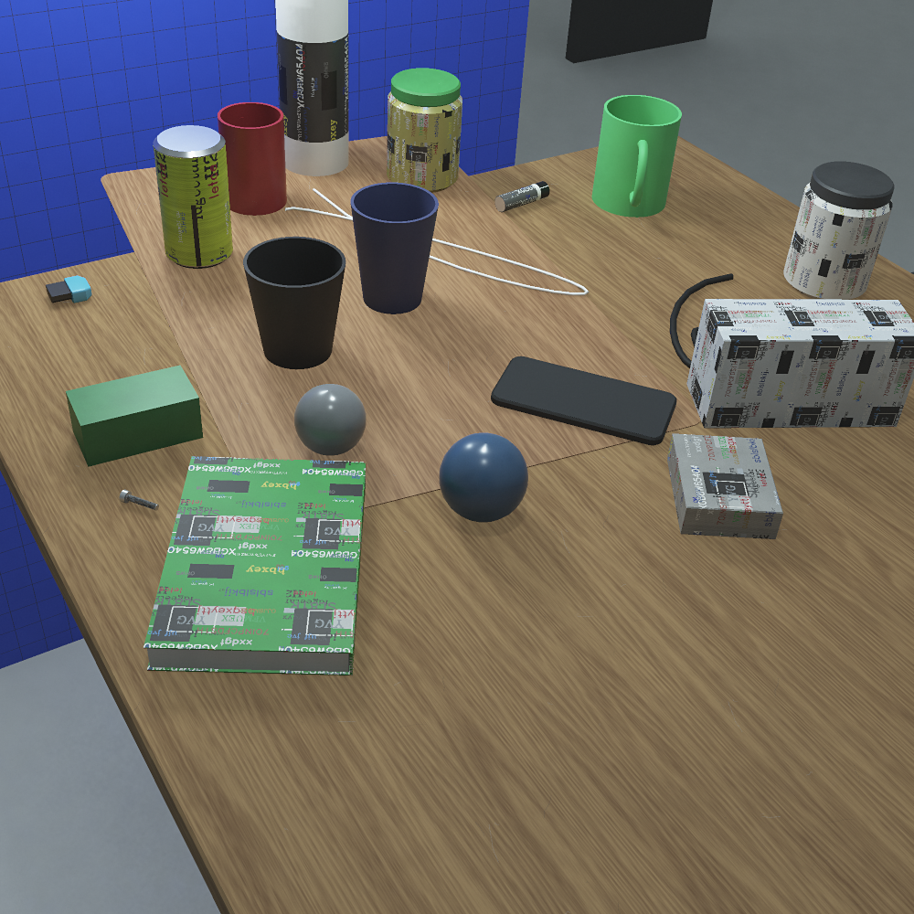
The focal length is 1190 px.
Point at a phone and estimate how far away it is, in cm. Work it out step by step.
Position in the image: (585, 399)
Endpoints: (500, 379), (669, 421)
Span in pixels = √((669 − 500)² + (421 − 379)²) = 174 px
Physical span ≈ 14.8 cm
Depth = focal length × physical span ÷ span in pixels = 1190 × 14.8 ÷ 174 = 101.2 cm
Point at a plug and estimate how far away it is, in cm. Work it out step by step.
Position in the image: (69, 290)
Endpoints: (48, 294), (89, 286)
Span in pixels = √((89 − 48)² + (294 − 286)²) = 42 px
Physical span ≈ 3.7 cm
Depth = focal length × physical span ÷ span in pixels = 1190 × 3.7 ÷ 42 = 104.8 cm
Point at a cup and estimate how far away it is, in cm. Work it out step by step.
Position in the image: (393, 243)
Endpoints: (394, 183), (394, 313)
Span in pixels = 313 − 183 = 130 px
Physical span ≈ 12.1 cm
Depth = focal length × physical span ÷ span in pixels = 1190 × 12.1 ÷ 130 = 110.8 cm
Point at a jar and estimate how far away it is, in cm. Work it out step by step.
Position in the image: (424, 129)
Endpoints: (388, 129), (460, 130)
Span in pixels = √((460 − 388)² + (130 − 129)²) = 72 px
Physical span ≈ 7.8 cm
Depth = focal length × physical span ÷ span in pixels = 1190 × 7.8 ÷ 72 = 128.9 cm
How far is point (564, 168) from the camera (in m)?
1.385
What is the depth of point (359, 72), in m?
1.592
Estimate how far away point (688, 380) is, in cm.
104.8
